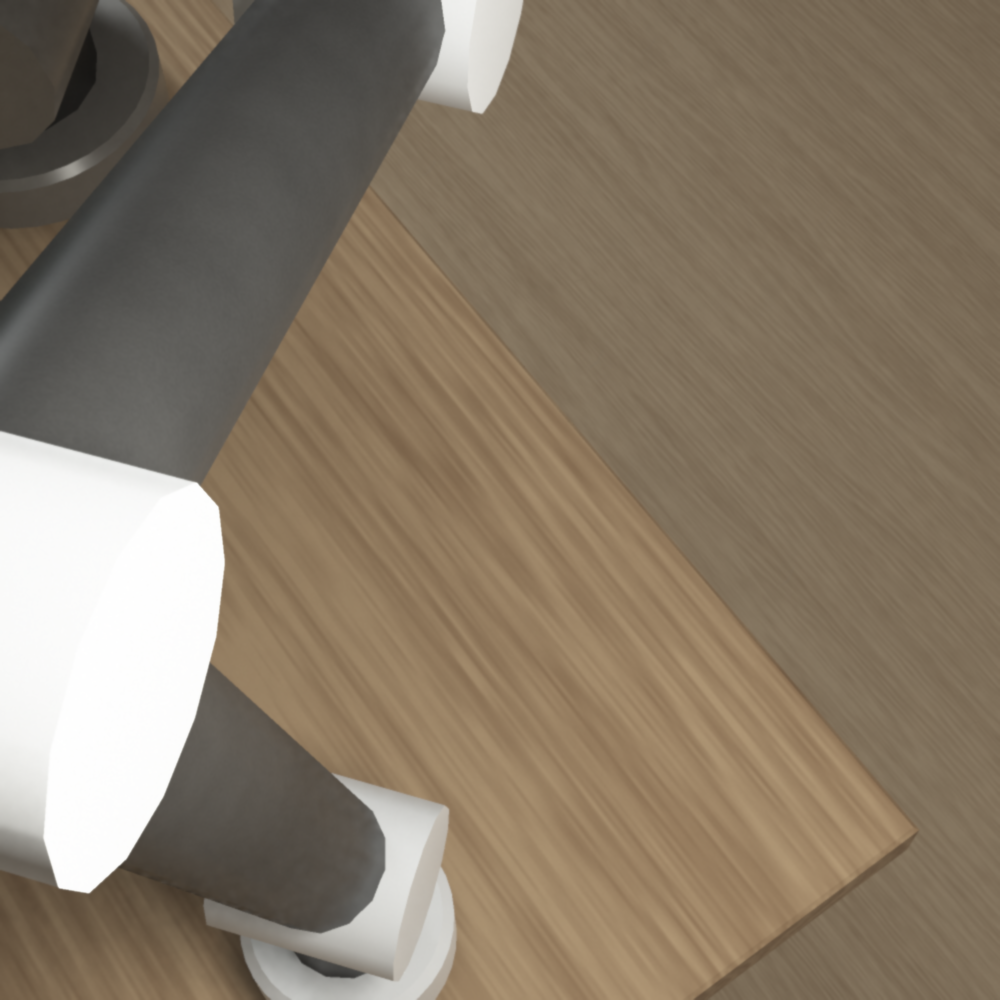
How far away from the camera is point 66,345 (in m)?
0.283

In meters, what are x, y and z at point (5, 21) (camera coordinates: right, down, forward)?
(-0.204, -0.197, 0.735)

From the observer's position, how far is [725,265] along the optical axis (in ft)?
5.321

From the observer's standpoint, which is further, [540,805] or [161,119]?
[540,805]

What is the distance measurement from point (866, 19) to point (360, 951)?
1.397m

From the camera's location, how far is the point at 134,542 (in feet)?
0.779

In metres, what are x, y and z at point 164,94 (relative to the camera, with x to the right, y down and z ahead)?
(-0.163, -0.197, 0.866)

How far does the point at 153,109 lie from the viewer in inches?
33.42

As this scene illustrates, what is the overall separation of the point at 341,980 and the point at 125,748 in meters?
0.413

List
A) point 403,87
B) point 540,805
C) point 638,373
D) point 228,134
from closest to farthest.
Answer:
point 228,134 < point 403,87 < point 540,805 < point 638,373

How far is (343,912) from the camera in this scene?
0.547 metres

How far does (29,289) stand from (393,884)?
0.314 meters

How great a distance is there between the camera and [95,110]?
83.8 cm

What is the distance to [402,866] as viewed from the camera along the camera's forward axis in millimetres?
571

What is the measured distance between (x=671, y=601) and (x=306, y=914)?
28.0 cm

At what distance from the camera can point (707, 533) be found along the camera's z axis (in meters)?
1.493

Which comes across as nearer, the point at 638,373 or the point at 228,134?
the point at 228,134

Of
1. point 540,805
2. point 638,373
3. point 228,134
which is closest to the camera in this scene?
point 228,134

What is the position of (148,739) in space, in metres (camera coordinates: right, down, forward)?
(-0.052, 0.036, 0.265)

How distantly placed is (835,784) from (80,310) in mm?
490

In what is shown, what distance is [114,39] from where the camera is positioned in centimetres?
85.8

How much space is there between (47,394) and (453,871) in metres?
0.459
